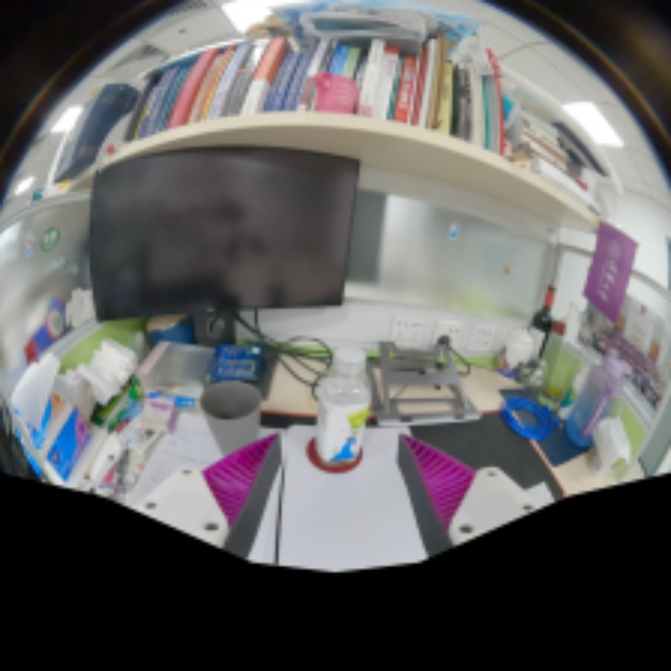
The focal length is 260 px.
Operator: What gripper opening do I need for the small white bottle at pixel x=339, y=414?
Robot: About 6.3 centimetres.
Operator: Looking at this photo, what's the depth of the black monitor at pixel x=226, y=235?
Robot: About 42.7 centimetres.
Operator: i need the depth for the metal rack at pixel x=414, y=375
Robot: About 53.9 centimetres.
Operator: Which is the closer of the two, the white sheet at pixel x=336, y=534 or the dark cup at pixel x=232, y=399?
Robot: The white sheet.
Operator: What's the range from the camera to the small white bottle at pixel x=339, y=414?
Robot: About 30.9 centimetres.
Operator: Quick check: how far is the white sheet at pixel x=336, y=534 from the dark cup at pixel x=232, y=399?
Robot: About 24.6 centimetres.
